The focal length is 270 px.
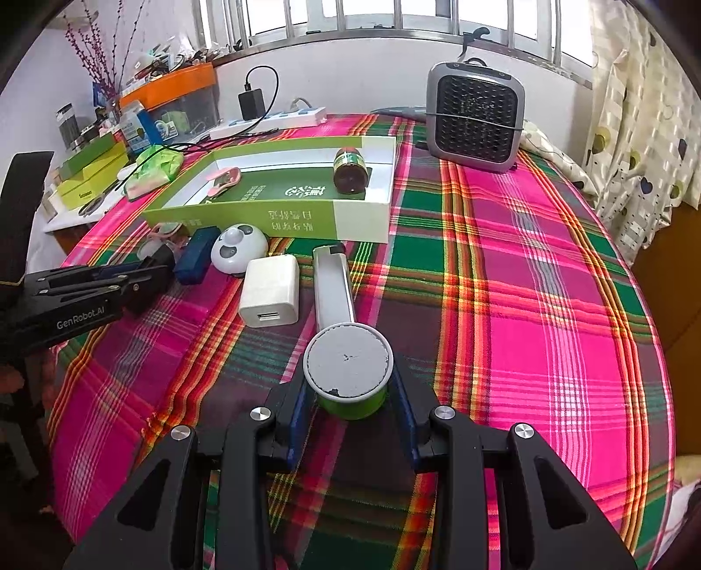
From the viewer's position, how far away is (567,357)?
0.401ft

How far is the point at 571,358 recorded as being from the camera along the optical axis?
0.397 feet

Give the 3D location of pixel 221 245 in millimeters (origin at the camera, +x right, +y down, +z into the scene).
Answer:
(-91, -35, 177)

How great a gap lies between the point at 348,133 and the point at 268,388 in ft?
1.360

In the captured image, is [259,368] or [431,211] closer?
[259,368]

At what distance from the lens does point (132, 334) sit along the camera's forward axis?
0.154 meters

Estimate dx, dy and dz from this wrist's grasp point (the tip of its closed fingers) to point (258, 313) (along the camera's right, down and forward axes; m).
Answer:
(-0.051, -0.026, 0.016)

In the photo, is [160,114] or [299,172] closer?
[299,172]

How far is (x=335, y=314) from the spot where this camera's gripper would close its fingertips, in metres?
0.032

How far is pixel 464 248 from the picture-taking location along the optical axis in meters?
0.187

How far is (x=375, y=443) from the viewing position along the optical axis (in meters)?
0.109

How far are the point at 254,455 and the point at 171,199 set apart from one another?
295mm

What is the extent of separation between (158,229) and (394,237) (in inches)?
8.82

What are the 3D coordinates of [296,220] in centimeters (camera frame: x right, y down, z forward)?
(-3.9, -5.5, 19.2)

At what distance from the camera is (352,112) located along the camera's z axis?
0.595 m

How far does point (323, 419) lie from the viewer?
0.388ft

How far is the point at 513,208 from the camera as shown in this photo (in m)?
0.224

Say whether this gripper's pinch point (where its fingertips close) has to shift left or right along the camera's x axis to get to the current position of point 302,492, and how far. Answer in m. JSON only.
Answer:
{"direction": "left", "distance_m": 0.021}

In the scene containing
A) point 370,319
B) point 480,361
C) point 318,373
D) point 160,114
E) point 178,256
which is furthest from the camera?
point 160,114

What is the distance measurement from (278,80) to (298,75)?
0.205ft

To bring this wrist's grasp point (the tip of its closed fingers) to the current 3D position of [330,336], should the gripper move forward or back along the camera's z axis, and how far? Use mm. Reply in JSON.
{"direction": "back", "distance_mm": 22}

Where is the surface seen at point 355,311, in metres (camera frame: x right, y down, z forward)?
(0.004, 0.010, 0.158)

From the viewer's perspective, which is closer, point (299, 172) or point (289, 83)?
point (299, 172)

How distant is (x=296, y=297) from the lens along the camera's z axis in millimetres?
150

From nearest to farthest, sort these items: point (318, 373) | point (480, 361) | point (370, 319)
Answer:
1. point (318, 373)
2. point (480, 361)
3. point (370, 319)

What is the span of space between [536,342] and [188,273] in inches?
9.41

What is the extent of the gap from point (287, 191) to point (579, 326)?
0.282 m
